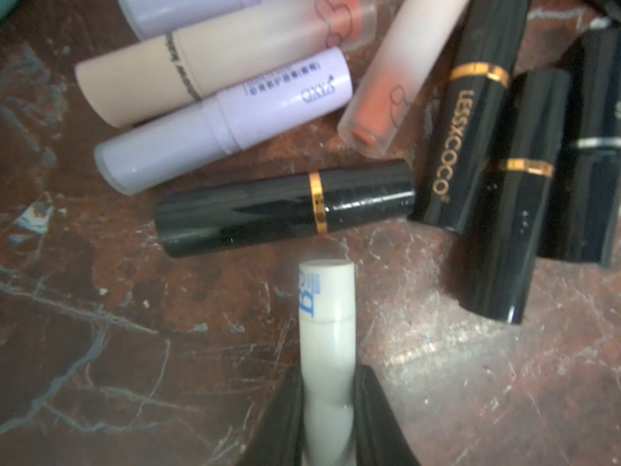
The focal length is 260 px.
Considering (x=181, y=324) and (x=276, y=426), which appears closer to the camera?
(x=276, y=426)

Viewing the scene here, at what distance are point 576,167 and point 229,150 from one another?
0.119 m

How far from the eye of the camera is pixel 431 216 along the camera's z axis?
0.271ft

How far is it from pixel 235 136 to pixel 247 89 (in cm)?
1.4

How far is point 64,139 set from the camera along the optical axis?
0.098 metres

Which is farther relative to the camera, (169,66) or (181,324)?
(181,324)

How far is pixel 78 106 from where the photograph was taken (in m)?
0.098

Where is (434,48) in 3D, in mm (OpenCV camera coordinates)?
(41, -57, 83)

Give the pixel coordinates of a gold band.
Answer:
(318, 203)

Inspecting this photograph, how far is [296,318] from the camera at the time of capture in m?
0.100

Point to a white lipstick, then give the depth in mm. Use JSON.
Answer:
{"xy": [327, 306], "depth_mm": 80}

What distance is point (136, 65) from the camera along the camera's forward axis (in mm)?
80

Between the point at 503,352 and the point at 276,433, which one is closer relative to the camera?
the point at 276,433

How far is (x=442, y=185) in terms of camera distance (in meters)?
0.081

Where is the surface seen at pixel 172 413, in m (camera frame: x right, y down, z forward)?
(-0.051, 0.063, 0.101)

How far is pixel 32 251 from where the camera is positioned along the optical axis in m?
0.099

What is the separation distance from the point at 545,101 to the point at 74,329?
17.9 cm

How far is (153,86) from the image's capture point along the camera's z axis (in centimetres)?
8.1
